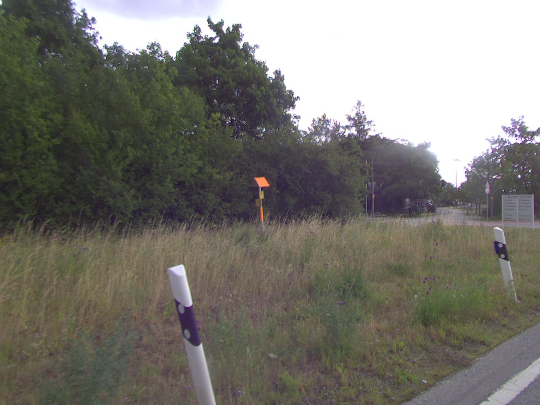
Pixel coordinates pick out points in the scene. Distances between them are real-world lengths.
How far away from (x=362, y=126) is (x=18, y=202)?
157 feet

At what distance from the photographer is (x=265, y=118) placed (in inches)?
886

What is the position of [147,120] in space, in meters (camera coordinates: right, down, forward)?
(-3.99, -2.58, 12.76)

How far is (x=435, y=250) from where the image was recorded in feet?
29.9

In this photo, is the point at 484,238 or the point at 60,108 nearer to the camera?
the point at 484,238

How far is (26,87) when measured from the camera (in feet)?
33.8

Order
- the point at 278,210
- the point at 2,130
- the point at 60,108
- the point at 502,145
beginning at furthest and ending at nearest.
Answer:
the point at 502,145, the point at 278,210, the point at 60,108, the point at 2,130

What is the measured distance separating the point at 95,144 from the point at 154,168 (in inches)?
72.1

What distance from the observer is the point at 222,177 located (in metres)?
14.0

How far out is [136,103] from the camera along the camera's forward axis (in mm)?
11651

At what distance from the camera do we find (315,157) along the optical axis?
50.5ft

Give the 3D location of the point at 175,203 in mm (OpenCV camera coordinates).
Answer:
(-3175, 32, 13125)

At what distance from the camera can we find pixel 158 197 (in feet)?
41.0

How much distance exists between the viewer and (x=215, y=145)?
14389 millimetres

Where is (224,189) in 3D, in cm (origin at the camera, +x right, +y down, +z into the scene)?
(-170, -46, 1461)

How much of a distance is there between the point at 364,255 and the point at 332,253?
1240mm

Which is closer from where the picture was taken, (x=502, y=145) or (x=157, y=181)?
(x=157, y=181)

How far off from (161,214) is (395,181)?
51778 mm

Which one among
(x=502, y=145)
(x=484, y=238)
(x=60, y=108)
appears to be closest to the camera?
(x=484, y=238)

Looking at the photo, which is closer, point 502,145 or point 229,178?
point 229,178

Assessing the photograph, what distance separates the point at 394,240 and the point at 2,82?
11.1 metres

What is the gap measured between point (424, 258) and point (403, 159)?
5275cm

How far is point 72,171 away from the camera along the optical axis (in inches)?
504
